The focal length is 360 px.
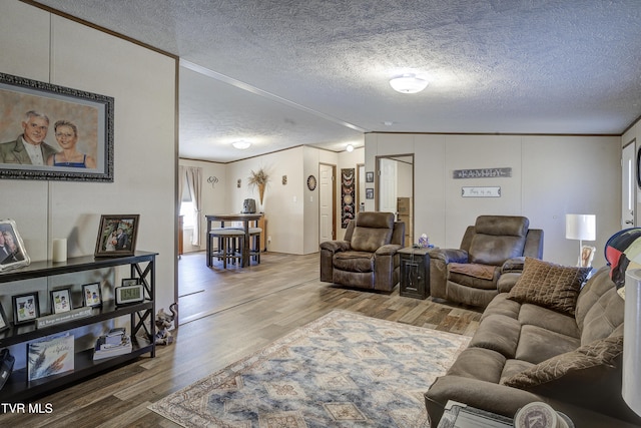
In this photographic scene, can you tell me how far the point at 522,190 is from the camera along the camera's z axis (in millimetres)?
5551

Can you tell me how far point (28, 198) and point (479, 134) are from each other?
5804 millimetres

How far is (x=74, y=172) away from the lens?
2490mm

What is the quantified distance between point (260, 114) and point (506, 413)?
188 inches

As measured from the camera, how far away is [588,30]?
7.46 feet

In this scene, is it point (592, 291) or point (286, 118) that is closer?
point (592, 291)

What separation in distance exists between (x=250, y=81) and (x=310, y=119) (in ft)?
6.26

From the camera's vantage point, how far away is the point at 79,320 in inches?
87.3

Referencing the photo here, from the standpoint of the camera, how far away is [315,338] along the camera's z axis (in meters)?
2.98

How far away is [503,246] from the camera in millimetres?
4164

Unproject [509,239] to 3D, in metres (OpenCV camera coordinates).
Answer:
(2.21, 0.29, 4.20)

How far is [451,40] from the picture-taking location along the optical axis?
8.45 feet

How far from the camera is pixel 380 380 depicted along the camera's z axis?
229cm

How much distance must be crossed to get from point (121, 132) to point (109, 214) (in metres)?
0.63

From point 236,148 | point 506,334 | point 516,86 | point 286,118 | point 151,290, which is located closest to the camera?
point 506,334

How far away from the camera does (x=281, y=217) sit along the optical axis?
26.7 ft

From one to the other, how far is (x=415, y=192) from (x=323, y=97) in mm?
2718

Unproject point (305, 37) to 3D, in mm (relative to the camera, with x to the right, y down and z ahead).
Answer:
(-107, -1298, 2637)

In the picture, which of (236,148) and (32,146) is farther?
(236,148)

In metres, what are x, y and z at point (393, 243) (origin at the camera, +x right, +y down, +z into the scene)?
(1.02, 0.41, 5.02)

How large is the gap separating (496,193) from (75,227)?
219 inches

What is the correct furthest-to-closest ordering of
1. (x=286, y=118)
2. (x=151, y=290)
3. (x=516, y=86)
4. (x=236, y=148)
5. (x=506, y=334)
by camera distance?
1. (x=236, y=148)
2. (x=286, y=118)
3. (x=516, y=86)
4. (x=151, y=290)
5. (x=506, y=334)

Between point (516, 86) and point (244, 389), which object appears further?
point (516, 86)
